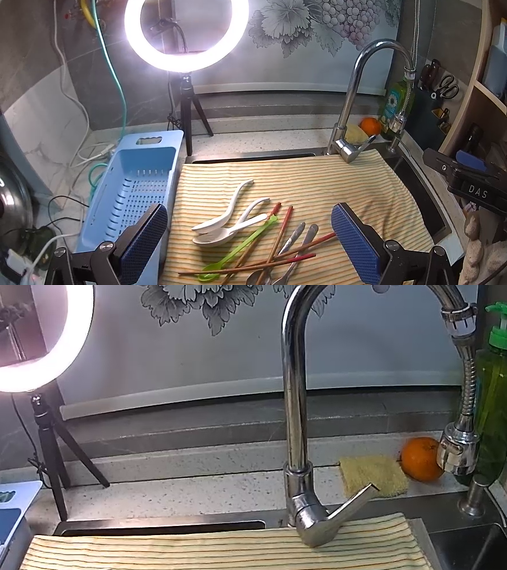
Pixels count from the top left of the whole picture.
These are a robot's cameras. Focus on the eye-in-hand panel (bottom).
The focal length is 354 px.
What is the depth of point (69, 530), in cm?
49.4
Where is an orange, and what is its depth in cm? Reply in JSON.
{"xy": [422, 458], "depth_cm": 50.4}
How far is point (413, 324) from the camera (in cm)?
51.1
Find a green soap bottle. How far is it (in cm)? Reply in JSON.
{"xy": [502, 398], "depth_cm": 41.1}
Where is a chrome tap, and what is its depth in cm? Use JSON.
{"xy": [301, 398], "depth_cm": 35.4}
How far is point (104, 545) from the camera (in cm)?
41.8
